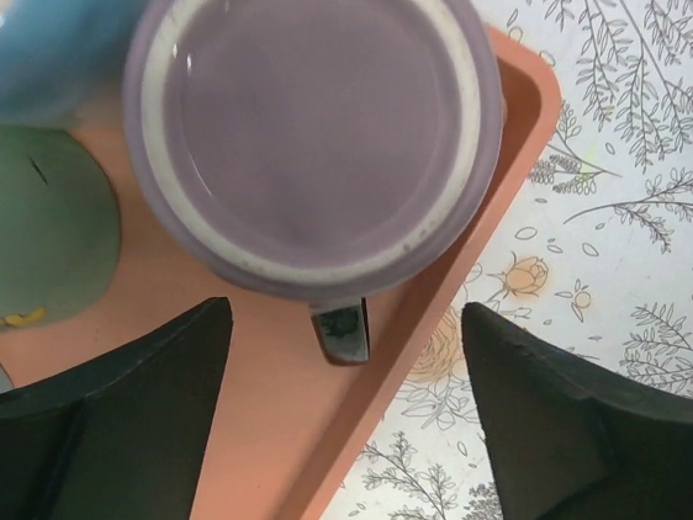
1. Give me the range from the camera to the salmon tray at 273,447. (Unit: centimetres)
21.5 cm.
2. Estimate depth: the purple mug at 316,115. (Unit: centimetres)
10.0 cm.
3. From this vantage point, how far off is point 422,24, in centimetres?
9.5 cm.
